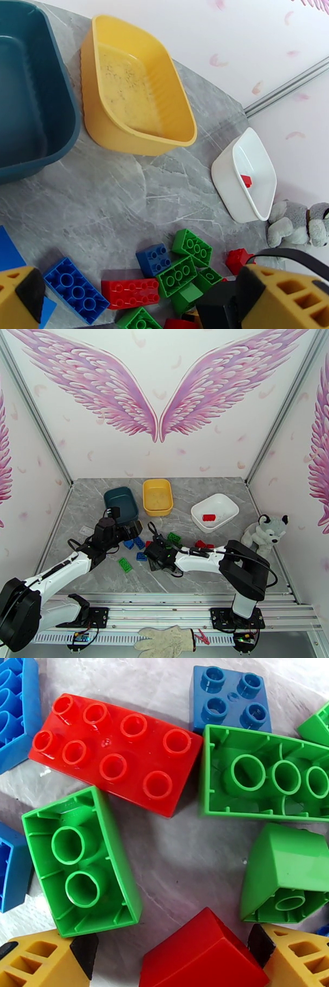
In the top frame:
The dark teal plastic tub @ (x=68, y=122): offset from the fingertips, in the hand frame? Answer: left by 0.070 m, up by 0.030 m, forward by 0.145 m
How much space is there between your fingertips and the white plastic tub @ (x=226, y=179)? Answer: approximately 0.336 m
